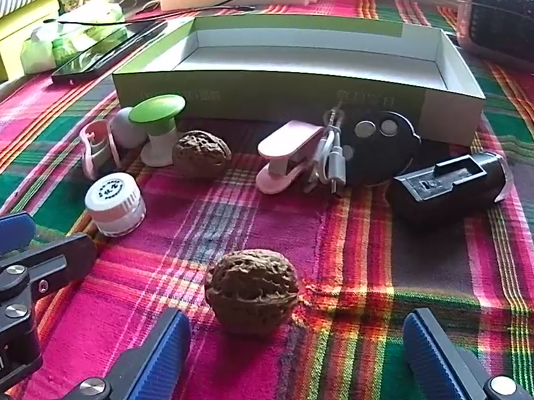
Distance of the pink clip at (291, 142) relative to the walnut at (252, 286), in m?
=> About 0.081 m.
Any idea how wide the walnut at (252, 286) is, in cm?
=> About 3.1 cm.
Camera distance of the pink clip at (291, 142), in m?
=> About 0.167 m.
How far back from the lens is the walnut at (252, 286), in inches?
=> About 4.4 in.
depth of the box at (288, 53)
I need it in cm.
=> About 30.5 cm.
